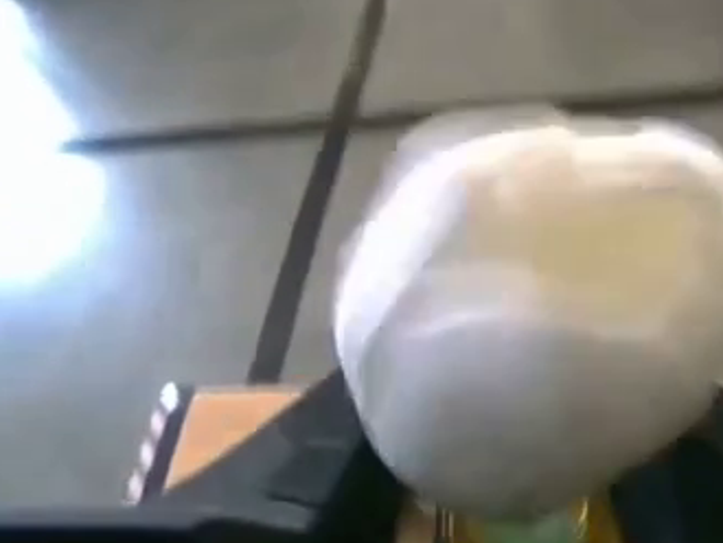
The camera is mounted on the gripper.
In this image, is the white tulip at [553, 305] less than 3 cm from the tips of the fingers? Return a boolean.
false
